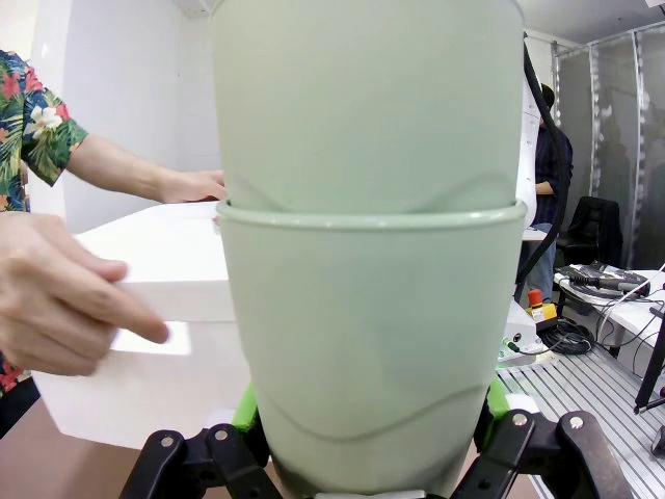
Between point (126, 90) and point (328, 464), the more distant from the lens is point (126, 90).
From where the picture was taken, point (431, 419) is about 3.2 in away.
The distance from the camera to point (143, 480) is 2.9 in.
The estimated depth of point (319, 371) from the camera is 3.0 in.
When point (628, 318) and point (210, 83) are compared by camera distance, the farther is point (210, 83).
